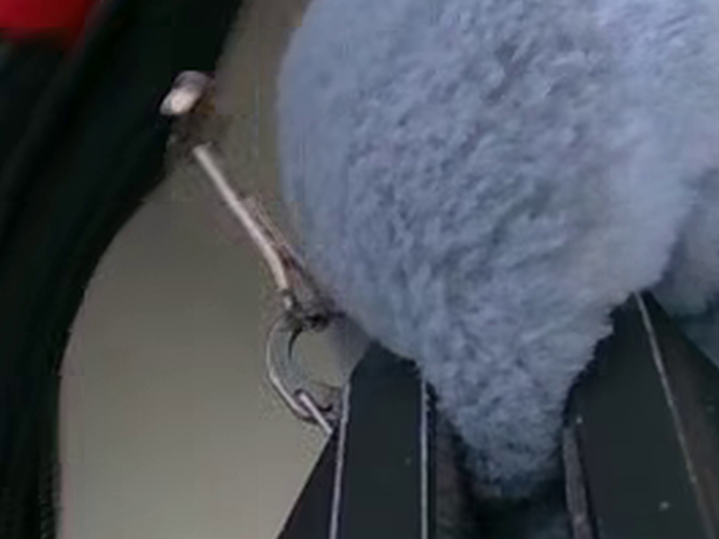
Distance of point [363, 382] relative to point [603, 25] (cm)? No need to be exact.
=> 3 centimeters
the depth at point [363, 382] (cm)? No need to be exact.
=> 8 centimeters
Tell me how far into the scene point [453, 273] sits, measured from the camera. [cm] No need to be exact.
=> 8 centimeters
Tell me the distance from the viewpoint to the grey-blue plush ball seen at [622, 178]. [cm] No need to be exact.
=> 7 centimeters
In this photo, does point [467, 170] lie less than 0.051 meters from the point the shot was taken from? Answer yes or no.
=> no
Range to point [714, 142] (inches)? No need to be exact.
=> 3 inches
